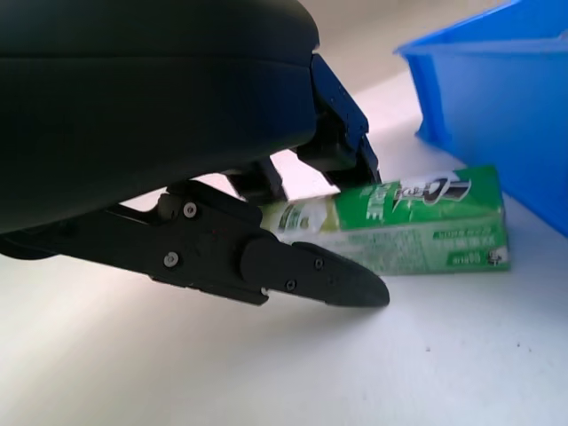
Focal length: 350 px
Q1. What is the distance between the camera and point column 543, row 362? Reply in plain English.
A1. Maybe 3.6 in.

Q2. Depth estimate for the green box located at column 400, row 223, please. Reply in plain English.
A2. 4.8 in, roughly.

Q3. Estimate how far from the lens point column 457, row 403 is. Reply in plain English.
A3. 3.6 in from the camera.

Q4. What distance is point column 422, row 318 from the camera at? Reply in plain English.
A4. About 4.6 in.

